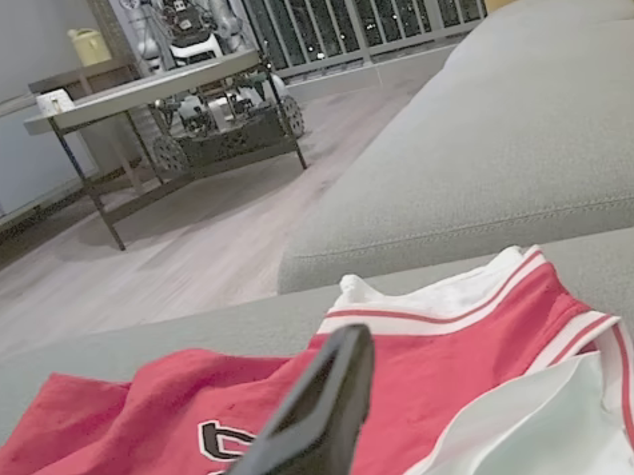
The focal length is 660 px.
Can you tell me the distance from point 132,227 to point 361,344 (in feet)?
8.236

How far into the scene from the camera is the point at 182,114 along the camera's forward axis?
2978 millimetres

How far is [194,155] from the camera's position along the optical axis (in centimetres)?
297.6

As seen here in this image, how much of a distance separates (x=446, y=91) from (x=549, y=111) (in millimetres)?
349

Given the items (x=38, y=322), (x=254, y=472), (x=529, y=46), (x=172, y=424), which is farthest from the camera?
(x=38, y=322)

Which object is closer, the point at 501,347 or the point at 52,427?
the point at 501,347

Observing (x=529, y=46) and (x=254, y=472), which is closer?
(x=254, y=472)

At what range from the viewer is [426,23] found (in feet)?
11.439

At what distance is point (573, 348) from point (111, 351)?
420 millimetres

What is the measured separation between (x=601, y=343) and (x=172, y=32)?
2.805 m

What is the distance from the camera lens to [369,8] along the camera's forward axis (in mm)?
3579

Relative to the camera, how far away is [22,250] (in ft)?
9.250

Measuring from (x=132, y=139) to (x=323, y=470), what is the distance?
3129 mm

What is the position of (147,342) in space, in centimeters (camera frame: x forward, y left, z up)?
(56.4, 12.6, -8.2)

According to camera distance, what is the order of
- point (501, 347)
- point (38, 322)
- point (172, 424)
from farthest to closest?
1. point (38, 322)
2. point (172, 424)
3. point (501, 347)

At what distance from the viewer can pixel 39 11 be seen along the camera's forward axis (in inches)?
129.91

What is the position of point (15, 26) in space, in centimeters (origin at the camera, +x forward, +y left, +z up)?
(318.5, 124.7, 90.4)

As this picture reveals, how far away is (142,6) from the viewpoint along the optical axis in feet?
9.521

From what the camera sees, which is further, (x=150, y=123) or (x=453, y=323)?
(x=150, y=123)

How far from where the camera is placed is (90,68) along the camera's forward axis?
2.993 meters

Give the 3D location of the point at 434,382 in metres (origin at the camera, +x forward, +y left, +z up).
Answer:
(0.319, -0.057, -0.071)

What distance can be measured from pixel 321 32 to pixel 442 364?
11.859 feet

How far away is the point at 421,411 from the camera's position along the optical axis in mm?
305
